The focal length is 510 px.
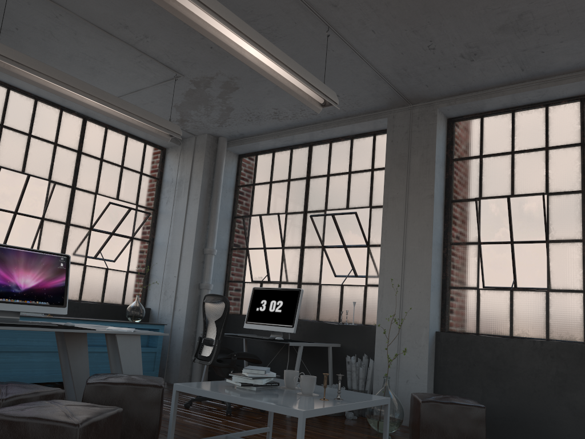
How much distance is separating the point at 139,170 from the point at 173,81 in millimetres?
1929

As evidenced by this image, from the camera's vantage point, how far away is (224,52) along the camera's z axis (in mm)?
4663

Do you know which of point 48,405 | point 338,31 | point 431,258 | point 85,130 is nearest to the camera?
point 48,405

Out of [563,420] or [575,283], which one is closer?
[563,420]

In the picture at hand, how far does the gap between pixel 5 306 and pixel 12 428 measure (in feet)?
5.72

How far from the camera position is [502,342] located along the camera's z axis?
15.1ft

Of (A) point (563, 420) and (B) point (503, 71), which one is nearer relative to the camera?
(A) point (563, 420)

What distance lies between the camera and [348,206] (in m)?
6.03

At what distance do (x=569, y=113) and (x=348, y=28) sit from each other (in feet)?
7.57

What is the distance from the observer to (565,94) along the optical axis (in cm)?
472

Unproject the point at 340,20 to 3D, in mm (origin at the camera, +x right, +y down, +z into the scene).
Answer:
(384, -1696, 4028)

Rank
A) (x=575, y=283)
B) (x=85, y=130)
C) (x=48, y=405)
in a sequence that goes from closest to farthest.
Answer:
(x=48, y=405) → (x=575, y=283) → (x=85, y=130)

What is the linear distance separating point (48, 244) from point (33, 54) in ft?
6.89

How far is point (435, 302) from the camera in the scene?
4989 millimetres

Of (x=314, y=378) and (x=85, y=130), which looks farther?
(x=85, y=130)

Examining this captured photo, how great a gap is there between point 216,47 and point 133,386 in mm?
3026

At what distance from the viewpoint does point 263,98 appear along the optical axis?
5.57 meters

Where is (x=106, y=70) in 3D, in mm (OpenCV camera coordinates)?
(-1919, -1682, 5226)

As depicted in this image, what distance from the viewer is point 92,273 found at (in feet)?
20.6

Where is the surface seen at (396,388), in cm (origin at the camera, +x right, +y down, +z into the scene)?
(101, 151, 493)

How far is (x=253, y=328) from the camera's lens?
561cm

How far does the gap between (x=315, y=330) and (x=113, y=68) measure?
354 centimetres

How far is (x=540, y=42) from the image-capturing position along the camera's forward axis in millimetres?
4098
